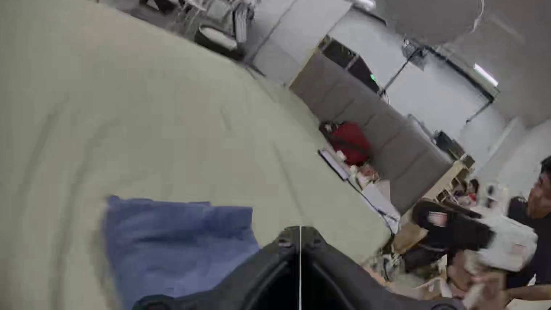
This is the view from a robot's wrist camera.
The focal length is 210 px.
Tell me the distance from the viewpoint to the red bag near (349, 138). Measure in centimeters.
Depth: 102.4 cm.
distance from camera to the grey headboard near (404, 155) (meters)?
That's 0.952 m.
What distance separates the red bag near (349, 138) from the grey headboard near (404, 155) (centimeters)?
Best guess: 29.9 cm.
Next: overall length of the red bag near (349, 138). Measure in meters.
0.235 m.
